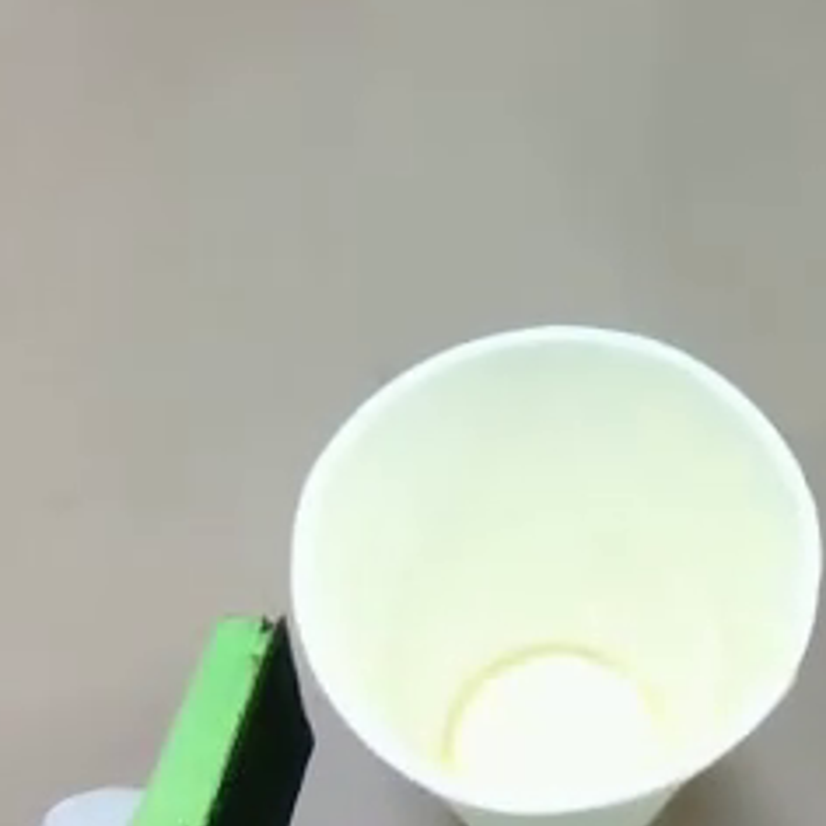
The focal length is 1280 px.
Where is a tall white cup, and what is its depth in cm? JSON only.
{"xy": [554, 533], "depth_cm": 29.2}
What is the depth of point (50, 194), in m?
0.447
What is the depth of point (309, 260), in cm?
43.4
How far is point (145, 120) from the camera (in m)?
0.466
